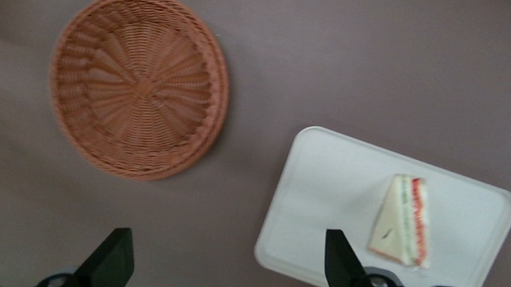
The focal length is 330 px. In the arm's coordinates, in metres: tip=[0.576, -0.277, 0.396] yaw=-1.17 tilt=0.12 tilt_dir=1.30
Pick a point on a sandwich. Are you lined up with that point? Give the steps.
Sandwich: at (403, 220)
Going straight down, the gripper lands at: (269, 137)
Gap right in the image ≈ 0.214 m
Gap up in the image ≈ -0.128 m
Image right, in the arm's axes = (cos(yaw), sin(yaw)) = (cos(-1.17), sin(-1.17)) = (0.390, -0.921)
Image up, in the arm's axes = (-sin(yaw), cos(yaw)) = (0.921, 0.390)
Move = gap right × image right + gap up × image up = 0.214 × (0.390, -0.921) + (-0.128) × (0.921, 0.390) = (-0.034, -0.247) m
Target = tip + move = (0.576, -0.277) + (-0.034, -0.247) = (0.542, -0.524) m
Length of the move = √((-0.034)² + (-0.247)²) = 0.249 m
Lined up (within 0.02 m)? 0.249 ≥ 0.02, so no
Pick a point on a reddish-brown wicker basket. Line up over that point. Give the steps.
Reddish-brown wicker basket: at (140, 82)
Going straight down, the gripper lands at: (269, 137)
Gap right in the image ≈ -0.216 m
Gap up in the image ≈ 0.094 m
Image right, in the arm's axes = (cos(yaw), sin(yaw)) = (cos(-1.17), sin(-1.17)) = (0.390, -0.921)
Image up, in the arm's axes = (-sin(yaw), cos(yaw)) = (0.921, 0.390)
Move = gap right × image right + gap up × image up = -0.216 × (0.390, -0.921) + 0.094 × (0.921, 0.390) = (0.002, 0.236) m
Target = tip + move = (0.576, -0.277) + (0.002, 0.236) = (0.578, -0.041) m
Length of the move = √(0.002² + 0.236²) = 0.236 m
Lined up to begin with (within 0.02 m)? 0.236 ≥ 0.02, so no
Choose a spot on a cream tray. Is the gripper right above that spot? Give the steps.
Cream tray: at (330, 191)
Going straight down, the gripper lands at: (269, 137)
Gap right in the image ≈ 0.103 m
Gap up in the image ≈ -0.091 m
Image right, in the arm's axes = (cos(yaw), sin(yaw)) = (cos(-1.17), sin(-1.17)) = (0.390, -0.921)
Image up, in the arm's axes = (-sin(yaw), cos(yaw)) = (0.921, 0.390)
Move = gap right × image right + gap up × image up = 0.103 × (0.390, -0.921) + (-0.091) × (0.921, 0.390) = (-0.044, -0.130) m
Target = tip + move = (0.576, -0.277) + (-0.044, -0.130) = (0.532, -0.407) m
Length of the move = √((-0.044)² + (-0.130)²) = 0.137 m
Lined up (within 0.02 m)? 0.137 ≥ 0.02, so no
